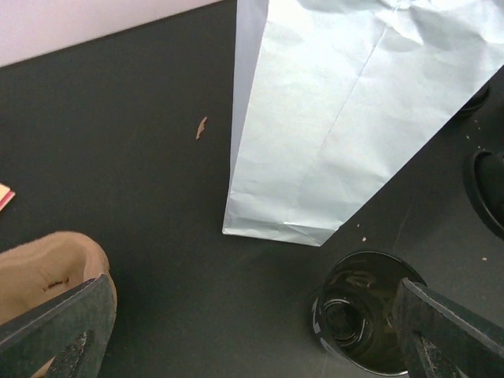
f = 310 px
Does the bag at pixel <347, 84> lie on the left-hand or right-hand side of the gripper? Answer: right
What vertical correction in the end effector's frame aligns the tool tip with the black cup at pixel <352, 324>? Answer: down by 17.9 centimeters
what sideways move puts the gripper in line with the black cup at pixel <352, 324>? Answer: right by 9.6 centimeters
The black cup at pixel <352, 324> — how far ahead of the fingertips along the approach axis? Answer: around 14.6 centimeters
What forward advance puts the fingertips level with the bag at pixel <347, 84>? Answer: around 10.3 centimeters
